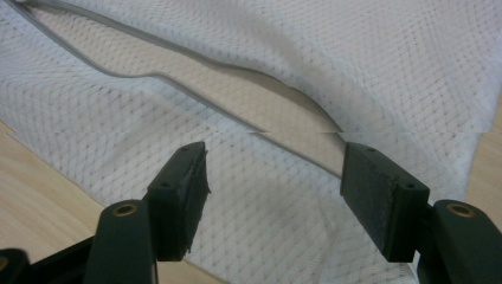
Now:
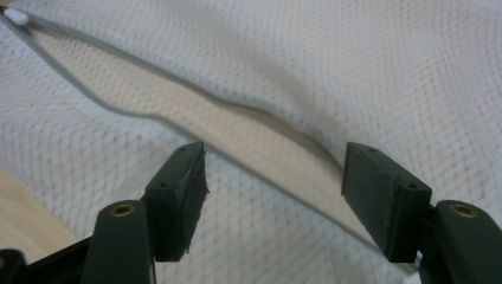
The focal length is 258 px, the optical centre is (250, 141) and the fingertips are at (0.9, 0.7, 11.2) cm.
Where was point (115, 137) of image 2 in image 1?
[120, 94]
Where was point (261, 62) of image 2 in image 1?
[252, 26]
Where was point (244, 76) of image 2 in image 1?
[237, 39]
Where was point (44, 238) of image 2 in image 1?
[54, 193]
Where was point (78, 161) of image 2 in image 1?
[87, 117]
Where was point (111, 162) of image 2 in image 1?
[118, 116]
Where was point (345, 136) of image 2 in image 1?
[333, 90]
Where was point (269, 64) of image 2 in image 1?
[260, 27]
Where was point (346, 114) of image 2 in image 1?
[334, 70]
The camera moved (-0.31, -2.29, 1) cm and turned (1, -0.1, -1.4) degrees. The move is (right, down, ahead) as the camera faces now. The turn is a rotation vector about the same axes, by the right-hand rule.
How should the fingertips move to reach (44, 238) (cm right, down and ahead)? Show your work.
Match in image 1: (54, 193)
Lens distortion: small
Corrected for the turn = (54, 193) rotated by (-1, 0.1, 1.4) degrees = (53, 193)
Disparity in y = 193 - 238 = -45 px
Pixels from centre = 193 - 141 = 52 px
Depth = (focal length * move down - pixels from centre * move ahead) / disparity = (258 * (-2.29) - 52 * 1) / (-45) = (-590.82 - 52) / (-45) = -642.82 / (-45) = 14.3 cm
Right of the camera = (x - centre x) * depth / focal length = (44 - 250) * 14.3 / 258 = -11.4 cm
Down from the camera = (y - centre y) * depth / focal length = (238 - 141) * 14.3 / 258 = 5.4 cm
From the fingertips = (right, down, depth) - fingertips = (-11.4, 5.4, 14.3) - (0.9, 0.7, 11.2) = (-12.3, 4.7, 3.1) cm
Would the fingertips close on that exact spot? no
